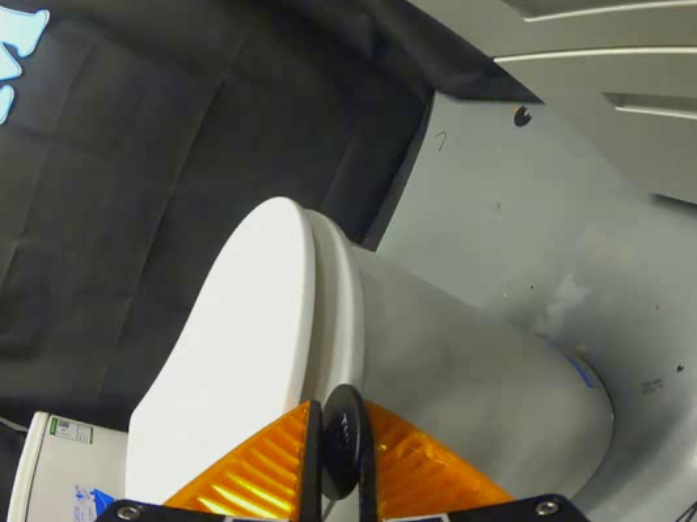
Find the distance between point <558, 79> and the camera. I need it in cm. Roughly 25.1 centimetres from the viewpoint.
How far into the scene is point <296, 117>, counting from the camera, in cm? It's 104.7 centimetres away.
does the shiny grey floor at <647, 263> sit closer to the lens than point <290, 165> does Yes.
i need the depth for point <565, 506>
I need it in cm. Approximately 6.9 centimetres.
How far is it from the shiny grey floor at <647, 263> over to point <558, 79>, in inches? Roughly 13.5 inches.
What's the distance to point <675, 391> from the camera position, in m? 0.351 metres from the camera.
